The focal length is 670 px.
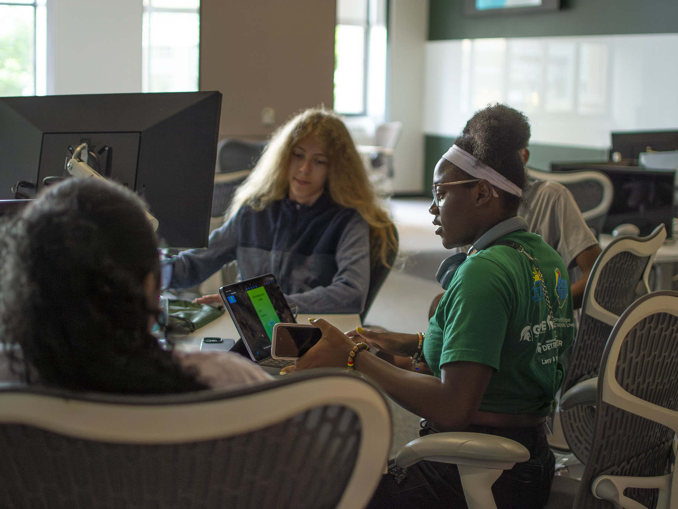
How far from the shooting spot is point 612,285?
1.83 meters

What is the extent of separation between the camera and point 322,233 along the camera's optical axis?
83.4 inches

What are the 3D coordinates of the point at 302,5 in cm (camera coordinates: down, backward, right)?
(-149, -401, -22)

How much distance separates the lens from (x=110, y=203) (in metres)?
0.69

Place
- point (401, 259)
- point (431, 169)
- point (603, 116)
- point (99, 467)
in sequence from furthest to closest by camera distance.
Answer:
point (431, 169) > point (603, 116) > point (401, 259) > point (99, 467)

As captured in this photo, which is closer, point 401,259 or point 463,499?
point 463,499

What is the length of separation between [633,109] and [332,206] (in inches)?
226

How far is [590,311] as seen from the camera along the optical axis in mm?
1765

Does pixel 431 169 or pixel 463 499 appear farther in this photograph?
pixel 431 169

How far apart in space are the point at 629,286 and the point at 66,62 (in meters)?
4.32

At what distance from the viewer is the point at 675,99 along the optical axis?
20.9ft

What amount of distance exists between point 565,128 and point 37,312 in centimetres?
771

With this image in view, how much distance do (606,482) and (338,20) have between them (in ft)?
29.5

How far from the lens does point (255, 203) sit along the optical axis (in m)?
2.21

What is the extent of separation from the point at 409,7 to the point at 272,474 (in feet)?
31.0

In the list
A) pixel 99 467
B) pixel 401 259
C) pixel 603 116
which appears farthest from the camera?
pixel 603 116

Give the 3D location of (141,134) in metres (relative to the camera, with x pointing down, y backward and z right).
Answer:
(-0.27, -1.52, -0.44)

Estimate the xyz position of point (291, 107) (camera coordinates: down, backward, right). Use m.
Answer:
(-0.91, -4.15, -0.30)

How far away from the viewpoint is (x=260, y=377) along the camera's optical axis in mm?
778

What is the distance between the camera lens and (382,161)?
8.33 metres

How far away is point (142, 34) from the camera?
4.90 metres

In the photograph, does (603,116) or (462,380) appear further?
(603,116)

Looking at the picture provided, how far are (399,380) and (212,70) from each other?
10.2ft
